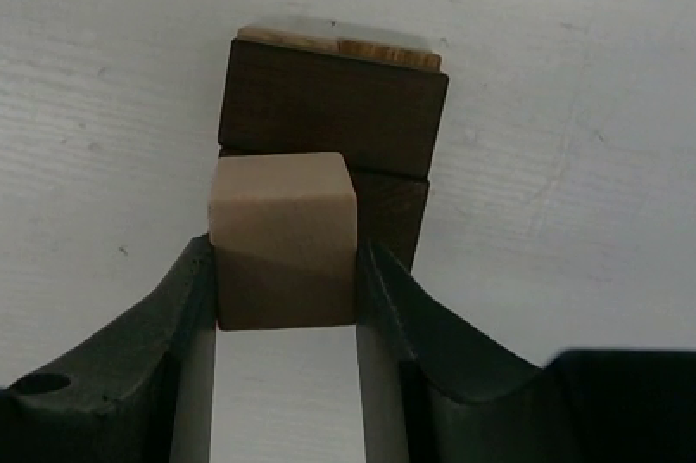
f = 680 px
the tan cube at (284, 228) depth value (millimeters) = 146
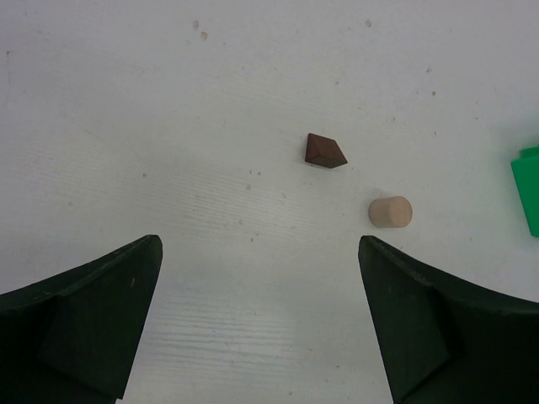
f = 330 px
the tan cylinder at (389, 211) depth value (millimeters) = 302
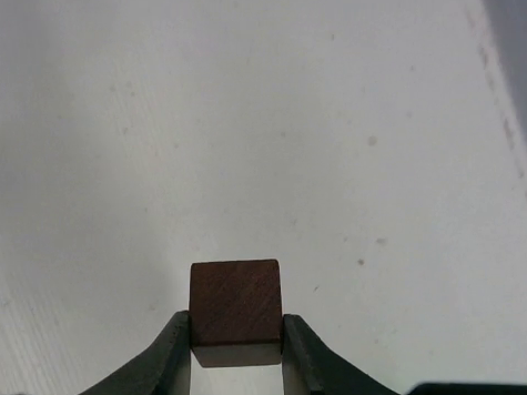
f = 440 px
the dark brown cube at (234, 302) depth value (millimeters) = 138
